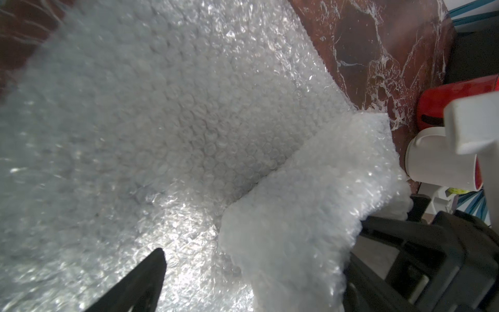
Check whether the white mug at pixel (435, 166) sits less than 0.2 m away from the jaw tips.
Nope
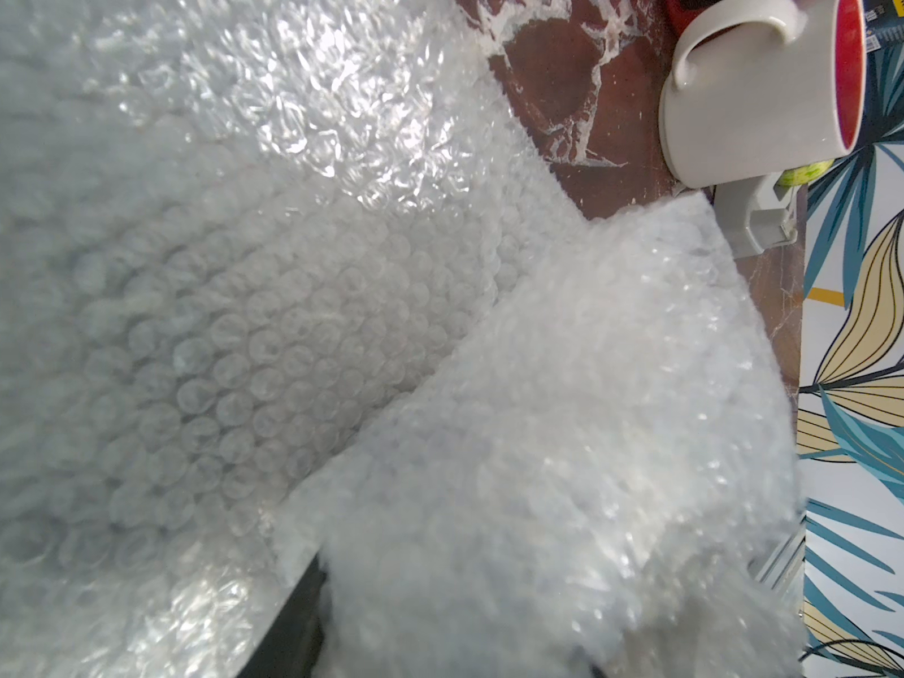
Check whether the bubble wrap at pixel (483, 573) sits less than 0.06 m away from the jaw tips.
Yep
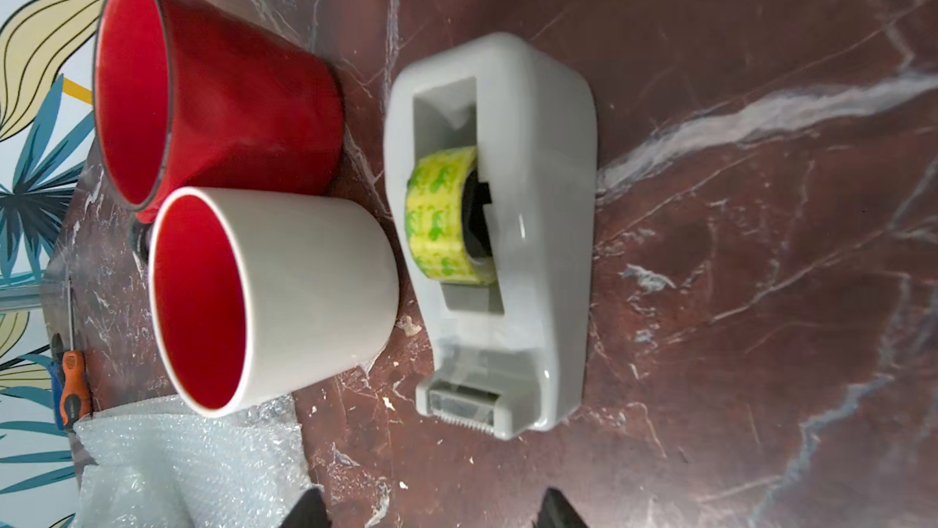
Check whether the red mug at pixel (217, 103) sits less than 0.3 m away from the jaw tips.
Yep
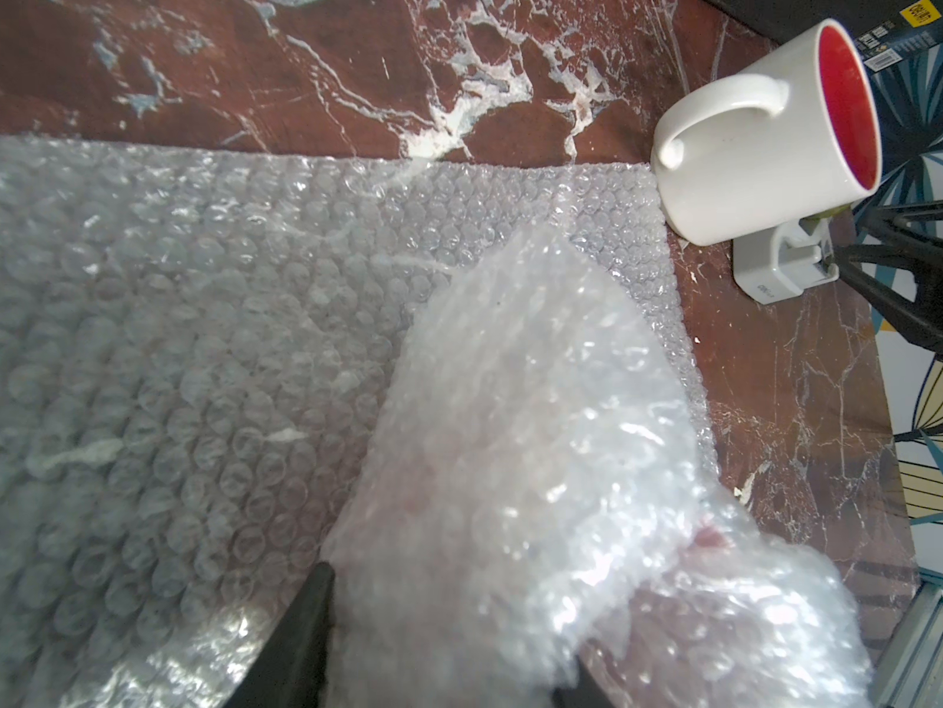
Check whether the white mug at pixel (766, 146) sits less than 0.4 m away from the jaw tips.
Yep
